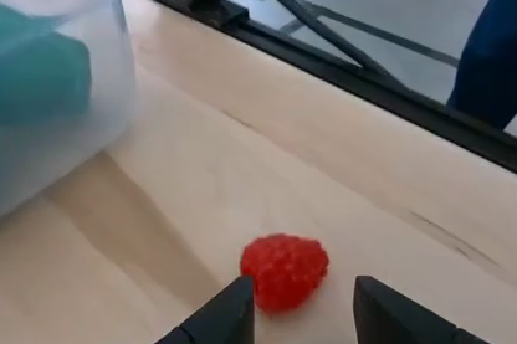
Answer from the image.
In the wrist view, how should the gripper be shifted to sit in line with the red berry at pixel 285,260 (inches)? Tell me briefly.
0.3 inches to the left and 0.2 inches up, roughly.

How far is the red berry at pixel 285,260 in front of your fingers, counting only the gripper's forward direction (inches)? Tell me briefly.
0.6 inches or so.

